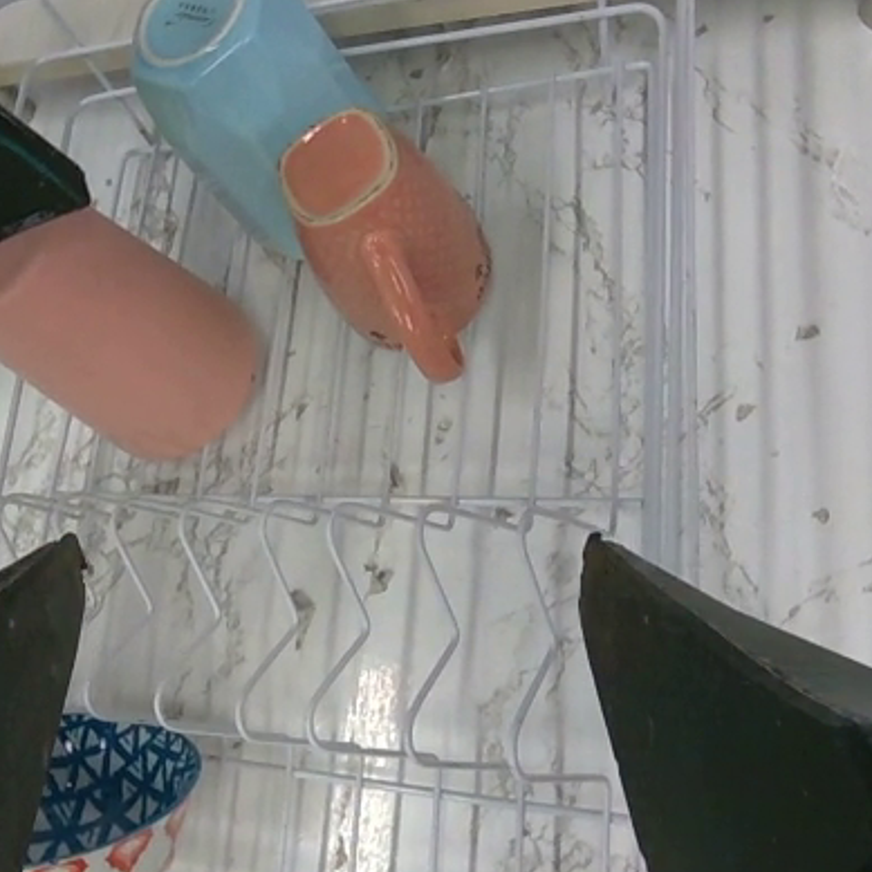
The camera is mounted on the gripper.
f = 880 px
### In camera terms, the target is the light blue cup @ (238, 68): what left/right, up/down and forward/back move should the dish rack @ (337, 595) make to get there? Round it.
3 cm left, 20 cm up, 7 cm back

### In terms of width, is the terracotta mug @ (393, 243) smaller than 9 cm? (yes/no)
yes

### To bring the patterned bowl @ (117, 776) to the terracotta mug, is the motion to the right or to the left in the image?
right

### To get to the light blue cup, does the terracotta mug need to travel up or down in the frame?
up

